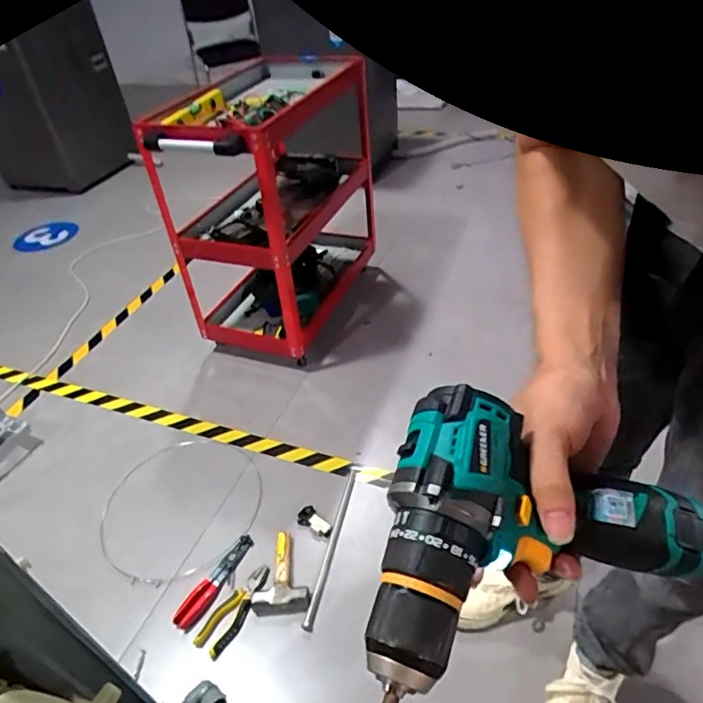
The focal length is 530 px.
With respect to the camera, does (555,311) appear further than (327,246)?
No

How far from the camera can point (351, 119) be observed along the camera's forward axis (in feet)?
5.442

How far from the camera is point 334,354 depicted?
5.393ft

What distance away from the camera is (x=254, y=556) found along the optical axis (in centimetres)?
113.4

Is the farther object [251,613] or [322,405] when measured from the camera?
[322,405]

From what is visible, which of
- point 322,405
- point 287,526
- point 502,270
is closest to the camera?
point 287,526

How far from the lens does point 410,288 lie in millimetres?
1881

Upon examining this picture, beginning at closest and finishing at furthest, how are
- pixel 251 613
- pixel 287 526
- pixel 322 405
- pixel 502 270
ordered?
pixel 251 613
pixel 287 526
pixel 322 405
pixel 502 270

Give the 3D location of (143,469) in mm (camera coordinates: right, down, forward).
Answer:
(-529, 300, 1342)

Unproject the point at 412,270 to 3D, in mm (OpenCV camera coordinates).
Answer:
(227, -302, 1961)

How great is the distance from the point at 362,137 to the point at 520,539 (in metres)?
1.593

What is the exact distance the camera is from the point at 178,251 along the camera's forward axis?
1425 mm

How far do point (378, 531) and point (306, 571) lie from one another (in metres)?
0.175

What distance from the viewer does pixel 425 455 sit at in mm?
288

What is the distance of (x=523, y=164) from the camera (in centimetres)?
43.8

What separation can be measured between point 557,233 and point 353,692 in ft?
2.849

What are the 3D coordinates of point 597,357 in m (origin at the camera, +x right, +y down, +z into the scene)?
(0.163, 0.004, 0.351)

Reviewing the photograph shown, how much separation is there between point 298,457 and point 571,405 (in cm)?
108.9

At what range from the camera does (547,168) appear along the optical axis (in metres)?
0.422

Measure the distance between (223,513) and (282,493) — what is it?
0.462 feet

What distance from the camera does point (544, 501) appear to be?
0.294 metres

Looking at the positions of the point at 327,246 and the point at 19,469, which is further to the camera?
the point at 327,246

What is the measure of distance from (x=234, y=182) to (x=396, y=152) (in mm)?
1295
